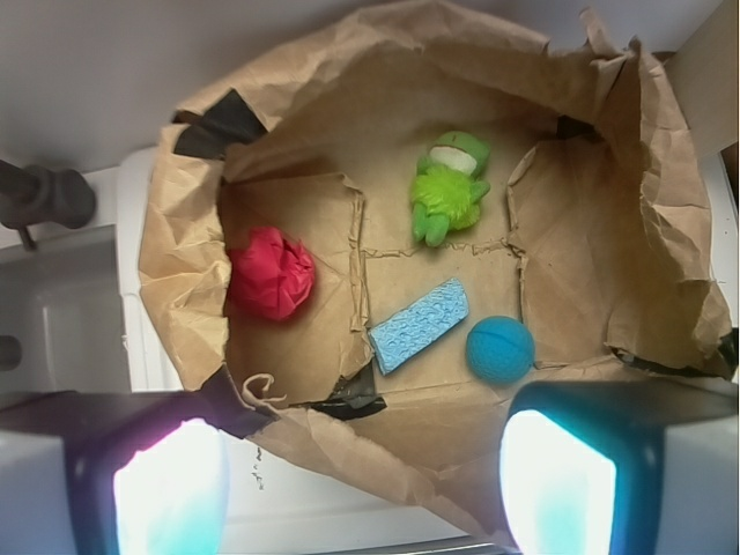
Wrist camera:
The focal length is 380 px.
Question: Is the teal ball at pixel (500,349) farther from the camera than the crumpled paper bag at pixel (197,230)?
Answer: yes

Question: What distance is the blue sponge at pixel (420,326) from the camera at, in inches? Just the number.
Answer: 9.2

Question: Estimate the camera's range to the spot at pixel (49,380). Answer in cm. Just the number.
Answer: 30.1

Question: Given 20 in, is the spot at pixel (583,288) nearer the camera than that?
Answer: yes

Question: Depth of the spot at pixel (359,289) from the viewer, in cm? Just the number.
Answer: 25.4

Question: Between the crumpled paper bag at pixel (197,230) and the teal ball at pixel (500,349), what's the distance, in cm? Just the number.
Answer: 17.4

